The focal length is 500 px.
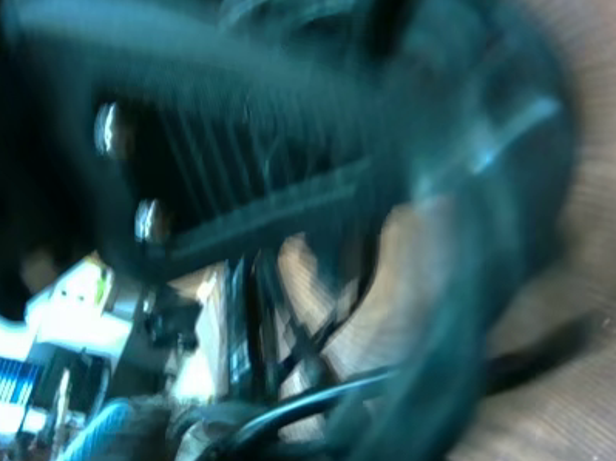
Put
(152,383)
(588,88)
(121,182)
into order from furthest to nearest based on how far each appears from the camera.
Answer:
(152,383) → (588,88) → (121,182)

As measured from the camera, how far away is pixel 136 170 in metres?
0.095

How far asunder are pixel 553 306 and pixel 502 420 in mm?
74

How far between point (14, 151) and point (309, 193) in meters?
0.056

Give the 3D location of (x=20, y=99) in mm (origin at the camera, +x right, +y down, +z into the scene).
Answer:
(-52, -24, 88)

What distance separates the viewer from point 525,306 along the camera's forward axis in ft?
1.036

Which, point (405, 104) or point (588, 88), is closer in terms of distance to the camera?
point (405, 104)

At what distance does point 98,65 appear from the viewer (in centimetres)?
8.2

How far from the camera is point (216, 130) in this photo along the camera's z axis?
88 millimetres

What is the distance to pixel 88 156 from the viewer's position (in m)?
0.094

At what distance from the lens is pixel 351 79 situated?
76mm

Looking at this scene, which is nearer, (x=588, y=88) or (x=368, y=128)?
(x=368, y=128)

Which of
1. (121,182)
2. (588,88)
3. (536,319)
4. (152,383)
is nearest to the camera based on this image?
(121,182)

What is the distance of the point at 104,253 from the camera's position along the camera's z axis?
0.109 meters

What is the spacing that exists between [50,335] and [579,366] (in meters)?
3.932

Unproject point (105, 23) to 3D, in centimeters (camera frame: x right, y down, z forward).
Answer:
(-3.4, -3.4, 8.2)

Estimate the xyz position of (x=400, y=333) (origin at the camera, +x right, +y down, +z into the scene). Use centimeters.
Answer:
(7.5, 8.4, 41.1)

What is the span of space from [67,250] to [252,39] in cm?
6.3

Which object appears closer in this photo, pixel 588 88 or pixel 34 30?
pixel 34 30

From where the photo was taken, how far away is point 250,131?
8.6 centimetres

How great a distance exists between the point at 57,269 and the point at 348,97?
75 millimetres

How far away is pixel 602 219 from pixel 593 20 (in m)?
0.151

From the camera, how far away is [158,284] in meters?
0.111
